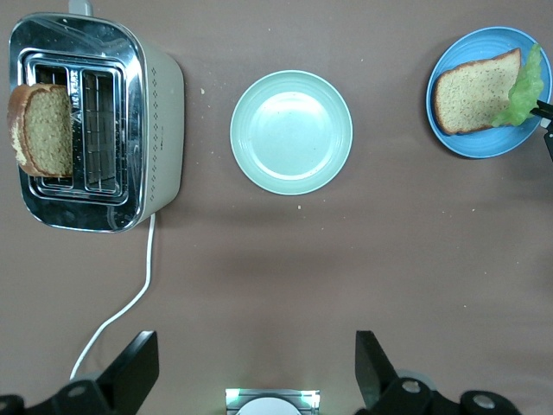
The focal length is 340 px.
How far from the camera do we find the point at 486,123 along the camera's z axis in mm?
538

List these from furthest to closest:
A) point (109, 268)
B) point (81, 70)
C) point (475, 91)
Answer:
point (109, 268)
point (475, 91)
point (81, 70)

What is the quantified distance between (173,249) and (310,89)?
372mm

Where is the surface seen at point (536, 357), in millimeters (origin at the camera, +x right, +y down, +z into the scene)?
(519, 296, 672)

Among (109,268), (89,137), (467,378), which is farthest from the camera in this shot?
(467,378)

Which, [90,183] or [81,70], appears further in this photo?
[90,183]

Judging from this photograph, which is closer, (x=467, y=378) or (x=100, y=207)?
(x=100, y=207)

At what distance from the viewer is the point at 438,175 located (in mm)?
585

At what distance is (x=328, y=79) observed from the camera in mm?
547

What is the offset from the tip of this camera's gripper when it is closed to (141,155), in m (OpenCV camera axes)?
(-0.154, -0.129, 0.234)

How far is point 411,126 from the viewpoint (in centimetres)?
56.6

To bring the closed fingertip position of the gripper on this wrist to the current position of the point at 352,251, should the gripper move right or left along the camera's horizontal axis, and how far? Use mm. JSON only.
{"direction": "right", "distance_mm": 144}

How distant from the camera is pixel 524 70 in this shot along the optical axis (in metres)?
0.480

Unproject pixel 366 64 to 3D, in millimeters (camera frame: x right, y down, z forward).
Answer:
(142, -239, 542)

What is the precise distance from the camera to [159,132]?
1.442 feet

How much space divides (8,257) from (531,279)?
98.9cm

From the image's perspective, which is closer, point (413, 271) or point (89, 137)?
point (89, 137)

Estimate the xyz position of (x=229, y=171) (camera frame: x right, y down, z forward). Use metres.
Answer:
(-0.087, -0.069, 0.583)

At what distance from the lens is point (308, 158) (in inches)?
22.50

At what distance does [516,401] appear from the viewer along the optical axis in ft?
2.291

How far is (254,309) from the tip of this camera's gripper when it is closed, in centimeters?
50.2

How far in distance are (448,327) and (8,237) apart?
853 millimetres

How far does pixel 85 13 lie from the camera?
405 mm

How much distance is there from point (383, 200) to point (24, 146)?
1.700ft

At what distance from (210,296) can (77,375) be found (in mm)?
336

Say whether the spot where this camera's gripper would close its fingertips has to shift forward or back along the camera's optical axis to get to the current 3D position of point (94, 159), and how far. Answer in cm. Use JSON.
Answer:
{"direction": "forward", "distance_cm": 24.5}

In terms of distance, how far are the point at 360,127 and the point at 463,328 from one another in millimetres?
447
